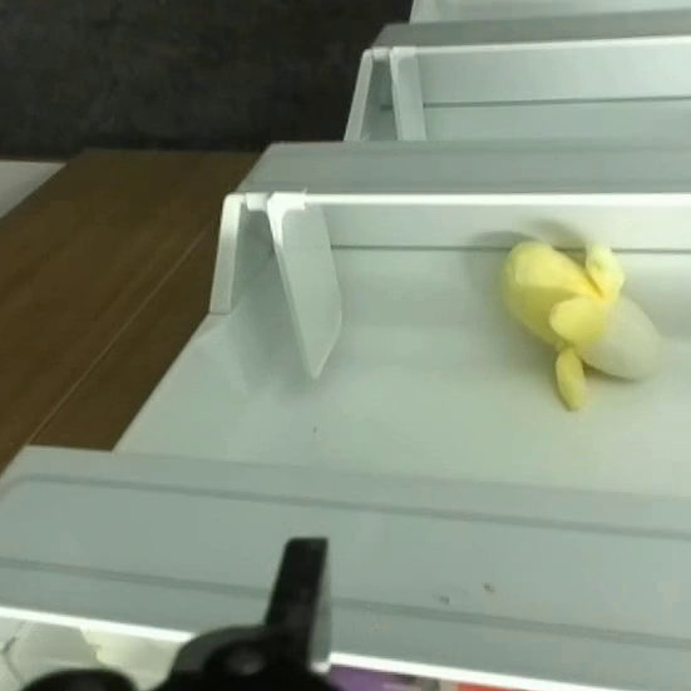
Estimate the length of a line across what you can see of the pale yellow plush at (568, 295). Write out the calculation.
Physical size ≈ 10.9 cm
Endpoints: (537, 241), (615, 376)
Apparent size = √((615 - 537)² + (376 - 241)²) = 156 px
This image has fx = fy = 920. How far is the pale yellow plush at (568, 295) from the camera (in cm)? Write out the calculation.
Distance = focal length × physical size / apparent size = 920 × 10.9 / 156 = 64.3 cm
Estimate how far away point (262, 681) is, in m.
0.112
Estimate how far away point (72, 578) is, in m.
0.349
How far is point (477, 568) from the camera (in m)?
0.324
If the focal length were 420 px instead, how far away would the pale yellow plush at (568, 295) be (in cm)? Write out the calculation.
Distance = focal length × physical size / apparent size = 420 × 10.9 / 156 = 29.3 cm
